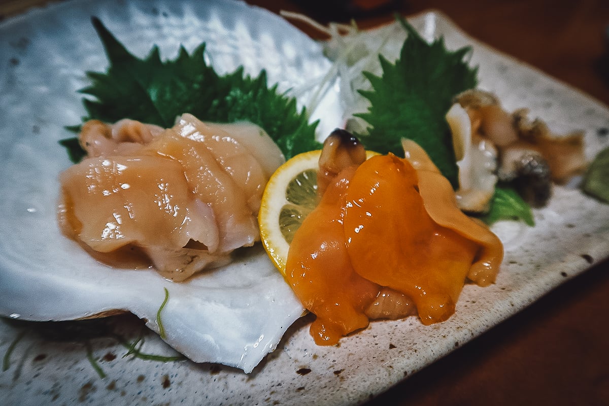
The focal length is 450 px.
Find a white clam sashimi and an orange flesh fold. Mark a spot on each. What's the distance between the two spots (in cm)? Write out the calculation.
White clam sashimi: pixel (472, 162), depth: about 17.1 cm
Orange flesh fold: pixel (386, 246), depth: about 12.9 cm
Offset in the image plane: about 4.9 cm
Depth offset = 17.1 - 12.9 = 4.2 cm
Distance = sqrt(offset in the image plane^2 + depth offset^2) = sqrt(4.9^2 + 4.2^2) = 6.5 cm
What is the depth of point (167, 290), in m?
0.131
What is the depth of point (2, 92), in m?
0.162
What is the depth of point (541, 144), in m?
0.178
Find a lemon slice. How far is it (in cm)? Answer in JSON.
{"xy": [289, 203], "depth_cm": 14.4}
